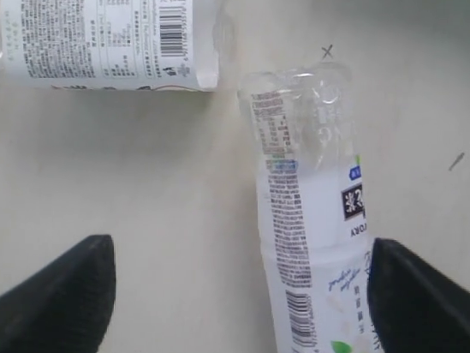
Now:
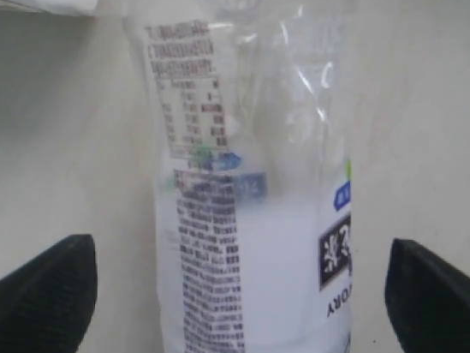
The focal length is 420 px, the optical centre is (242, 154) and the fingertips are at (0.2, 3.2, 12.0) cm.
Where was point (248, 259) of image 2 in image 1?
[305, 201]
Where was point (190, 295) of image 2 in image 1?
[277, 224]
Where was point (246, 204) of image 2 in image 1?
[302, 173]
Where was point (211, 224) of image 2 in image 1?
[285, 184]
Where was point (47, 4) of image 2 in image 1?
[203, 87]
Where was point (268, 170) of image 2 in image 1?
[311, 157]
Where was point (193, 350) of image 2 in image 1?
[280, 256]
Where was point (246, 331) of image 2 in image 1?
[307, 240]
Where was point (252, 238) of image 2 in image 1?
[307, 190]
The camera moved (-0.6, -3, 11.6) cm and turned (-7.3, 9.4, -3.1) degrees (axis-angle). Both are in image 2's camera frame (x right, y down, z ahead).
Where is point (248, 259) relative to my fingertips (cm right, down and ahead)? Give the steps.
In image 1: (305, 201)
Lens distortion: small
Corrected for the turn = (305, 201) rotated by (7.3, -9.4, 3.1) degrees = (234, 148)
Disparity in y = 148 − 259 = -111 px
Pixels from centre = 148 − 154 = -6 px
Depth = (focal length × move down − pixels from centre × move ahead) / disparity = (420 × (-3) − (-6) × 11.6) / (-111) = (-1260 − (-69.6)) / (-111) = -1190.4 / (-111) = 10.7 cm
Right of the camera = (x − centre x) × depth / focal length = (248 − 242) × 10.7 / 420 = 0.2 cm
Down from the camera = (y − centre y) × depth / focal length = (259 − 154) × 10.7 / 420 = 2.7 cm
From the fingertips = (right, down, depth) − fingertips = (0.2, 2.7, 10.7) − (0.2, 3.2, 12.0) = (0.0, -0.5, -1.3) cm
Between the fingers? yes
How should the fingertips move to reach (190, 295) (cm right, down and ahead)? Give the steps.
In image 1: (277, 224)
Lens distortion: small
Corrected for the turn = (277, 224) rotated by (7.3, -9.4, 3.1) degrees = (206, 170)
Disparity in y = 170 − 295 = -125 px
Pixels from centre = 170 − 154 = 16 px
Depth = (focal length × move down − pixels from centre × move ahead) / disparity = (420 × (-3) − 16 × 11.6) / (-125) = (-1260 − 185.6) / (-125) = -1445.6 / (-125) = 11.6 cm
Right of the camera = (x − centre x) × depth / focal length = (190 − 242) × 11.6 / 420 = -1.4 cm
Down from the camera = (y − centre y) × depth / focal length = (295 − 154) × 11.6 / 420 = 3.9 cm
From the fingertips = (right, down, depth) − fingertips = (-1.4, 3.9, 11.6) − (0.2, 3.2, 12.0) = (-1.6, 0.7, -0.4) cm
Between the fingers? yes
